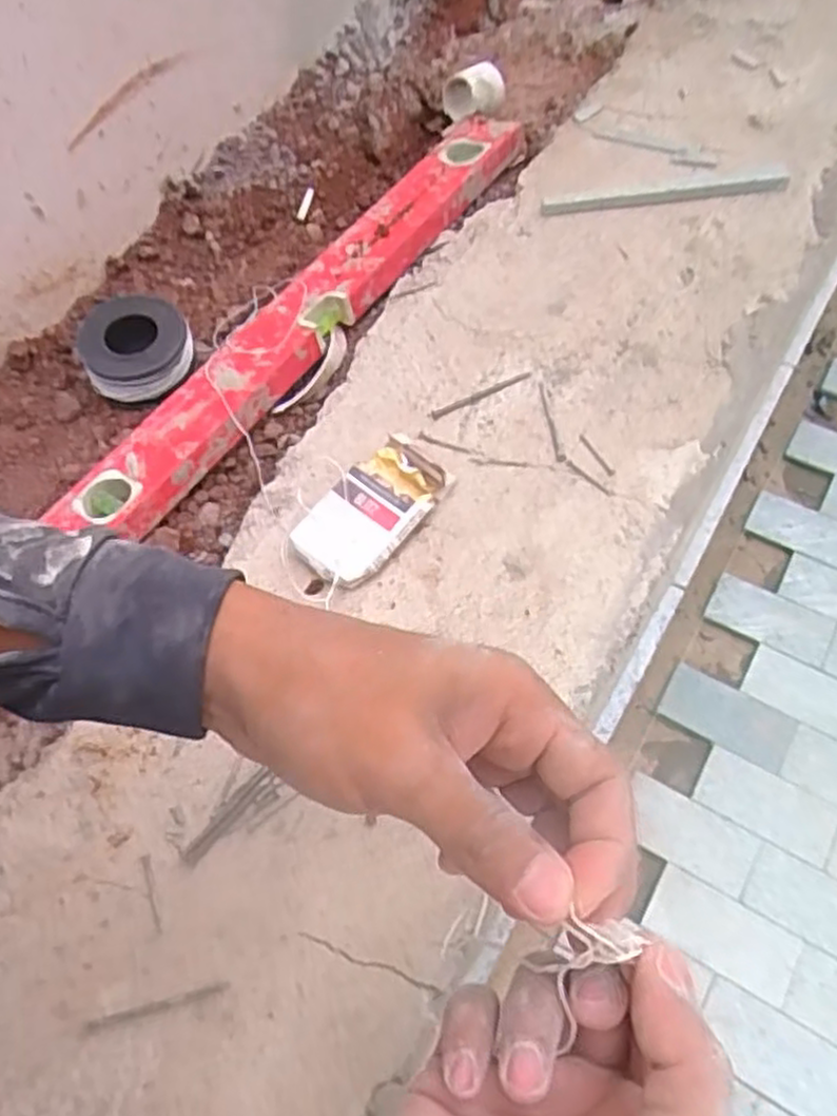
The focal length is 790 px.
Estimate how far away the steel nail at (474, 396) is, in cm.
56.7
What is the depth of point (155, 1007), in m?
0.392
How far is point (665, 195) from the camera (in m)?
0.641
